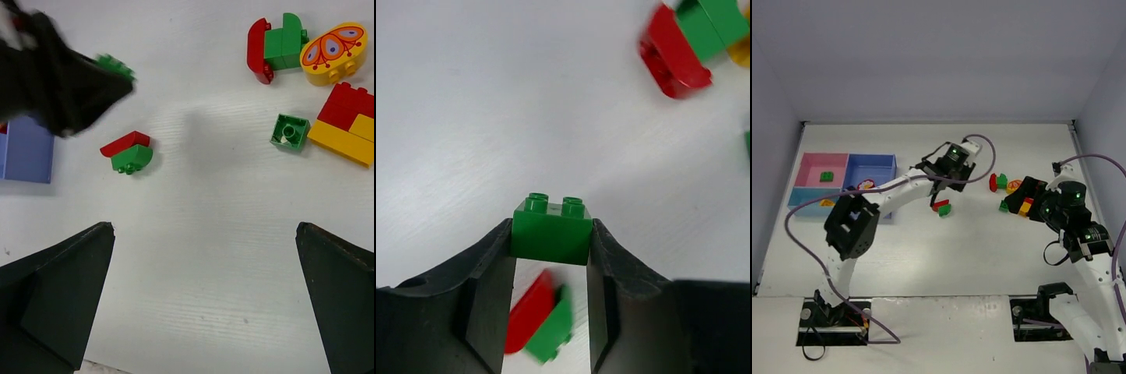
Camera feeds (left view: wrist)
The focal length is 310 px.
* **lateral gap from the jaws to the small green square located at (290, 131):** right 0.09 m
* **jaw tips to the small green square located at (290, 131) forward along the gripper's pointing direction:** 0.18 m
